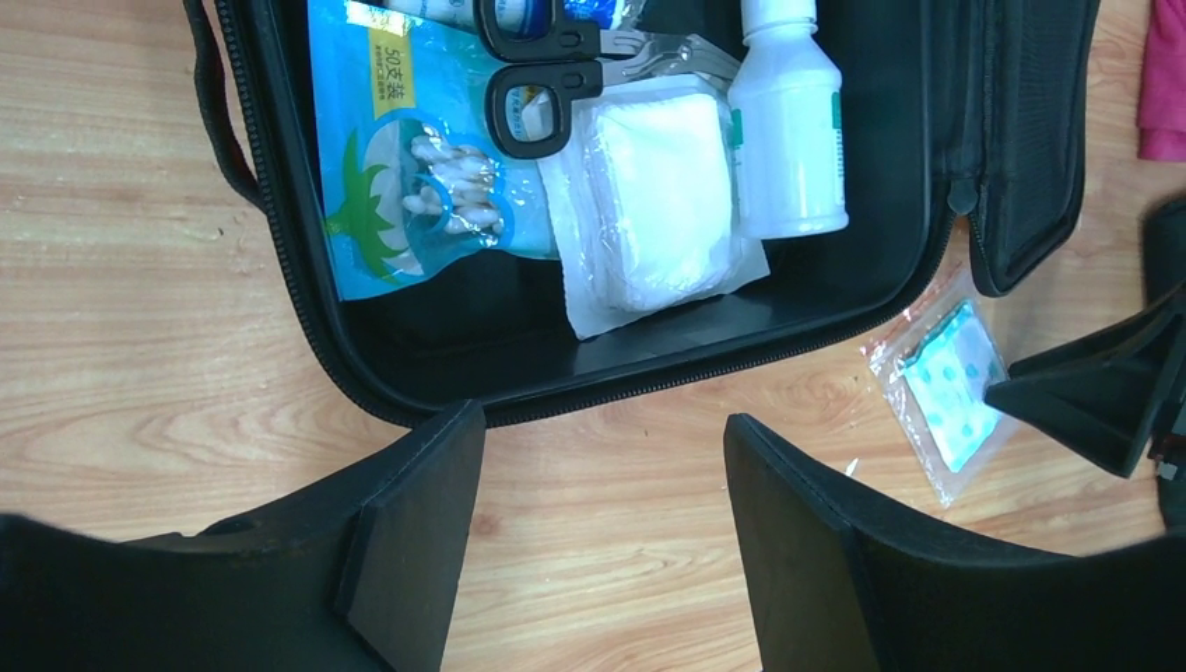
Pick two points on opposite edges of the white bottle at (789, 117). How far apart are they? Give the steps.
Physical size ≈ 4.1 cm
Edge pixels: (734, 121), (839, 115)
Size in pixels = √((839 - 734)² + (121 - 115)²) = 105 px
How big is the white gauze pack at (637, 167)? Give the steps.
Physical size ≈ 8.5 cm
Edge pixels: (617, 87), (672, 305)
Size in pixels = √((672 - 617)² + (305 - 87)²) = 225 px
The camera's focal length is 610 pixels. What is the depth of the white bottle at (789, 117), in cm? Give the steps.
Depth = focal length · physical size / size in pixels = 610 · 4.1 / 105 = 23.8 cm
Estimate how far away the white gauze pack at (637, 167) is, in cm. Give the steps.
Depth = focal length · physical size / size in pixels = 610 · 8.5 / 225 = 23.0 cm
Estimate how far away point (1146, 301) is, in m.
0.439
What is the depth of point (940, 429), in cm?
36.9
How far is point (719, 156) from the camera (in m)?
0.246
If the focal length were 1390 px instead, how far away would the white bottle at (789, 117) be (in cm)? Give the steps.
Depth = focal length · physical size / size in pixels = 1390 · 4.1 / 105 = 54.3 cm
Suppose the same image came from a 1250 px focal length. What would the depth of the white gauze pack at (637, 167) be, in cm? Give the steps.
Depth = focal length · physical size / size in pixels = 1250 · 8.5 / 225 = 47.2 cm
